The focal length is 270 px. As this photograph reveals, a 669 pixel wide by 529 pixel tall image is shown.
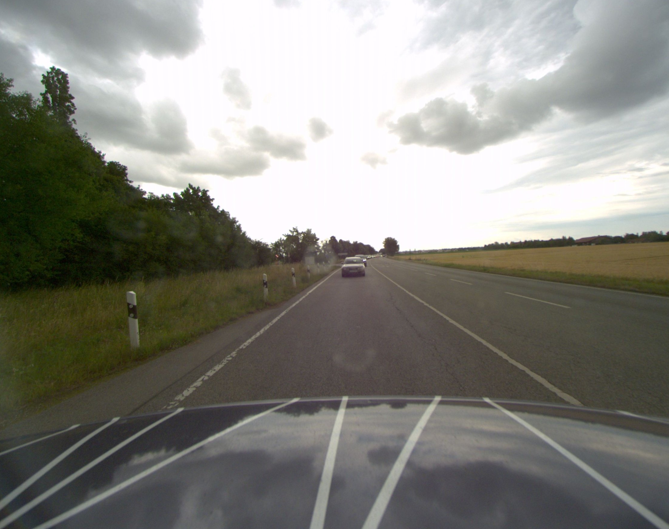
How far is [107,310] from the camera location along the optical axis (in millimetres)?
9379

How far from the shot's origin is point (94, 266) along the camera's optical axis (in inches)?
645

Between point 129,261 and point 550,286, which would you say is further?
point 129,261

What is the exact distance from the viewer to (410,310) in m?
8.01

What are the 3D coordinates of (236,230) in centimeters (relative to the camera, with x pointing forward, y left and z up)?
(3073, 1074, 372)

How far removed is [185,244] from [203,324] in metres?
14.7

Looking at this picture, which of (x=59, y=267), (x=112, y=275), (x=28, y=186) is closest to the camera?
(x=28, y=186)

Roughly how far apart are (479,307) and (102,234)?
1985 centimetres

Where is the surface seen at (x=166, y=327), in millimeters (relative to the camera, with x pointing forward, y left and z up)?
(7549, 4436, -1676)

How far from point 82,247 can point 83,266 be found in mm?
1084

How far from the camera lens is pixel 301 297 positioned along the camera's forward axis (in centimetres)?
1160

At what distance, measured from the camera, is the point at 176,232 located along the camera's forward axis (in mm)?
20634

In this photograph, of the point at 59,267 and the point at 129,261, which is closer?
the point at 59,267

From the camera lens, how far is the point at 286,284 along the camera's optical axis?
16280 millimetres

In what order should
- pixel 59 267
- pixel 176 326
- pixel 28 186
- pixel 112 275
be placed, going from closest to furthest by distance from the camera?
1. pixel 176 326
2. pixel 28 186
3. pixel 59 267
4. pixel 112 275

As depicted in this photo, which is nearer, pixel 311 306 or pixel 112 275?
pixel 311 306

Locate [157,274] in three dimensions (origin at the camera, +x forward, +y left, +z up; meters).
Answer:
(18.55, 11.54, -0.66)

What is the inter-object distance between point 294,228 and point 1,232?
195ft

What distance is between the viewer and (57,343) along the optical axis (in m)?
5.92

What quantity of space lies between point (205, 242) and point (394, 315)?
22.3 meters

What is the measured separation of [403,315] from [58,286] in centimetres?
1858

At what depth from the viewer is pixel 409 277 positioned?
62.1 feet

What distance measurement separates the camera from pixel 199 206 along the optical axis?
36899 millimetres
